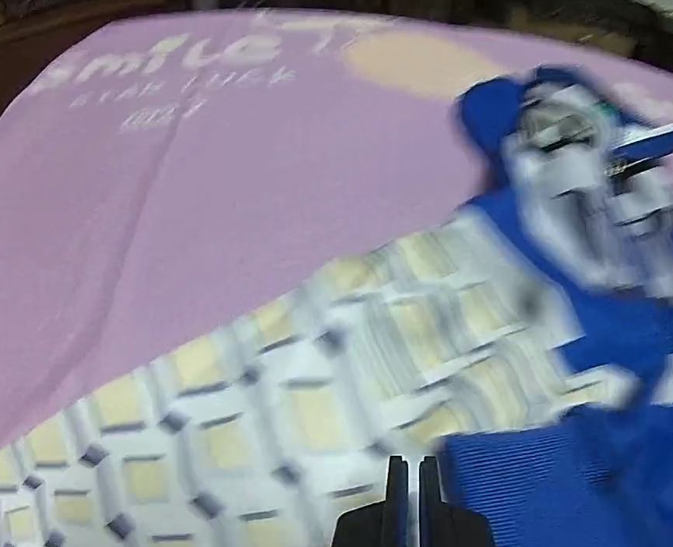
Where along the depth axis is the jacket @ (271, 411), counting from the camera? No need to be exact.
=> 0.16 m.
Work out which of the surface at (646, 111) and the surface at (505, 222) is closer to the camera.
=> The surface at (505, 222).
What is the true 3D distance from the surface at (505, 222) to the jacket @ (271, 411)? No need to be exact.
=> 0.13 m.
How far away from the viewer does the surface at (410, 88) sit? No need to be exact.
=> 0.37 m.
What distance separates the surface at (297, 182) from the camera? No need to be exact.
=> 0.27 m.
As seen in the photo, which lies farther from the camera: the surface at (600, 68) or the surface at (411, 358)?
=> The surface at (600, 68).
Say the depth of the surface at (181, 300). No need to be exact.
=> 0.20 m.
How far is the surface at (297, 182) located from the surface at (646, 111)? No need to be exact.
=> 0.40 m.
